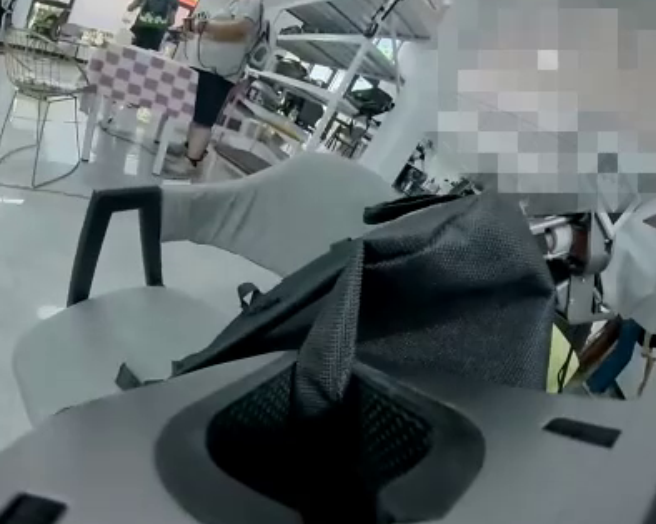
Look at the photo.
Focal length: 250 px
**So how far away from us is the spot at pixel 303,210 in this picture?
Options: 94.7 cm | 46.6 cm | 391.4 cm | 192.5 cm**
46.6 cm

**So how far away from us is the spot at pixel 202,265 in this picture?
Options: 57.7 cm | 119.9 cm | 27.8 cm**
57.7 cm

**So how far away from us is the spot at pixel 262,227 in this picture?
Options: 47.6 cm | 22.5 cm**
47.6 cm

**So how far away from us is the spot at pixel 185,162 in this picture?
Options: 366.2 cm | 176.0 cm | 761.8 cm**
176.0 cm

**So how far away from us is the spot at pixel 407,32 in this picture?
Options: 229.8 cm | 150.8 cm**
150.8 cm

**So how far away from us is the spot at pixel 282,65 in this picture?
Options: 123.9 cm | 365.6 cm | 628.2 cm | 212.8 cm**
212.8 cm

